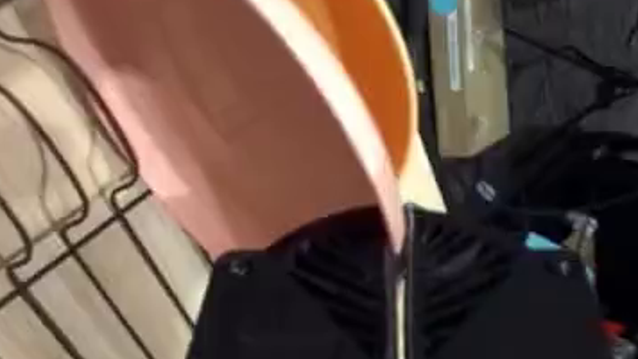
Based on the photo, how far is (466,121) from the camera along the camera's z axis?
1971mm

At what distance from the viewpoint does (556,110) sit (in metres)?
2.476

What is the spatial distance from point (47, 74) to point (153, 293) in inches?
5.03

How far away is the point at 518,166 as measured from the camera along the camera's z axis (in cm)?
234.9

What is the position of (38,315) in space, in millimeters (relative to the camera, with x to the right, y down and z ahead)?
(-134, 65, 334)

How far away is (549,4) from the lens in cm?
231.3

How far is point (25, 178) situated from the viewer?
0.324 metres

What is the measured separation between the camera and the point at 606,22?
8.592ft

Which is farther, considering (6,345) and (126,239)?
(126,239)

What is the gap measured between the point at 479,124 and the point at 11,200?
72.10 inches

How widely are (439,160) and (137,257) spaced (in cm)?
175.4

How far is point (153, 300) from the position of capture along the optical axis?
37.4 cm

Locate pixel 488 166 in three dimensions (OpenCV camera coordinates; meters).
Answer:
(0.587, -0.047, 2.222)

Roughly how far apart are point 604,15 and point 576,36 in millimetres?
248

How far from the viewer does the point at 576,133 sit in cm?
259.7

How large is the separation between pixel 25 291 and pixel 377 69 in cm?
20.6

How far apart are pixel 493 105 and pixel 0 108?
6.236ft

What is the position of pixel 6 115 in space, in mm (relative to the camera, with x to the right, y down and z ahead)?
(-140, -29, 315)

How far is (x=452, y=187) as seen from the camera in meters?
2.109
